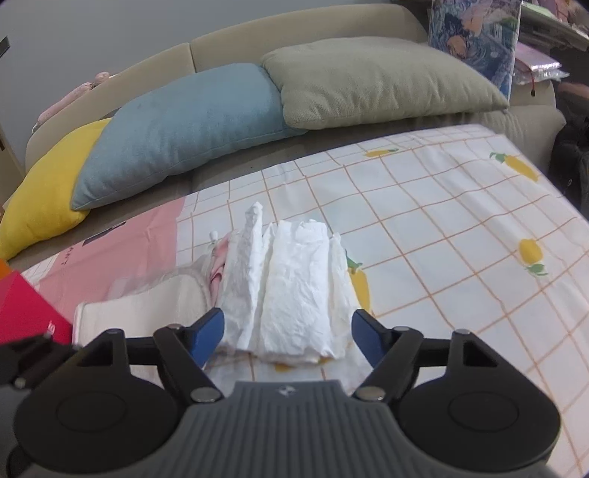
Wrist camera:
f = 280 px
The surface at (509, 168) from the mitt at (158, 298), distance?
44.8 cm

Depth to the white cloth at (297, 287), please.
19.2 cm

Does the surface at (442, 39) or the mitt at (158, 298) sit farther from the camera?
The surface at (442, 39)

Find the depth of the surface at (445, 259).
21.8 cm

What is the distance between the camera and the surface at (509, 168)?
29.1 cm

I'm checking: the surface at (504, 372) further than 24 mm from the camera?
Yes

